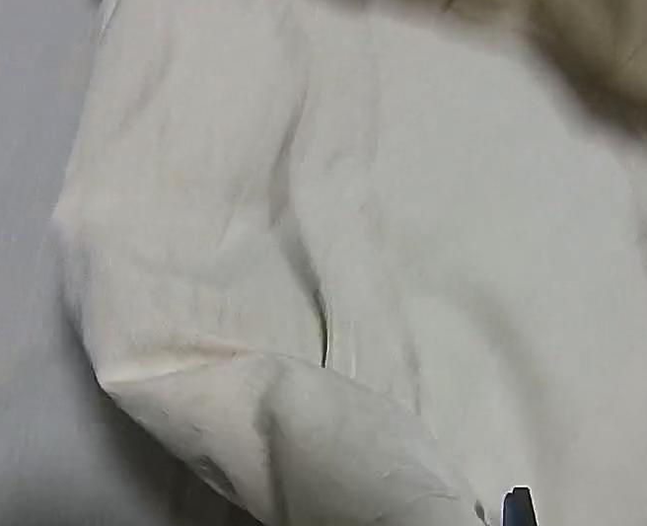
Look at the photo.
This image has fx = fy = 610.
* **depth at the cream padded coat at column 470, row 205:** 17 cm.
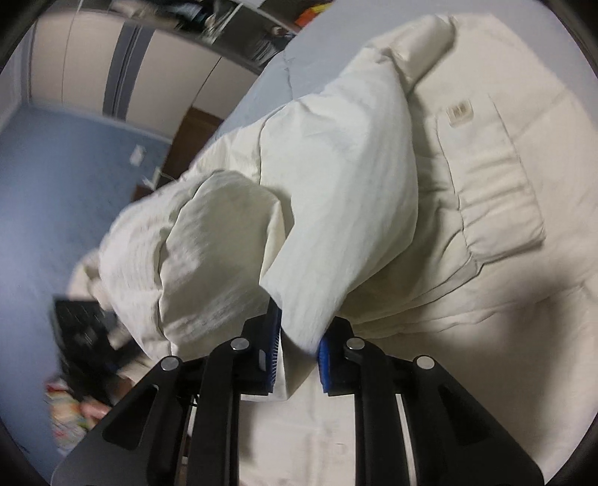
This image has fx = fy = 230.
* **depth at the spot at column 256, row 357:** 7 cm.
